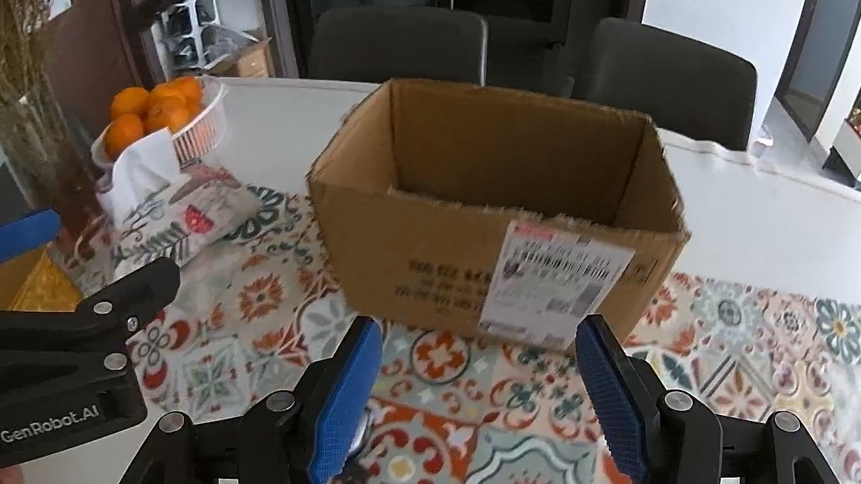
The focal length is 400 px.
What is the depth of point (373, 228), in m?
0.25
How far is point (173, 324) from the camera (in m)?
0.31
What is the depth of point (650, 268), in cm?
22.3
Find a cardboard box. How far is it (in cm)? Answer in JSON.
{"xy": [431, 177], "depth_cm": 40.2}
